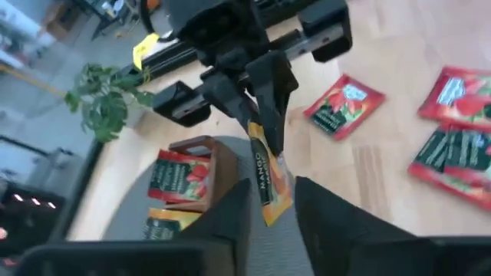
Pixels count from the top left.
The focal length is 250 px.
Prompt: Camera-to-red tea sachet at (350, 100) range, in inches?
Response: Roughly 11.7 in

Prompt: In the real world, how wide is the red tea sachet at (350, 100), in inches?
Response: Roughly 2.9 in

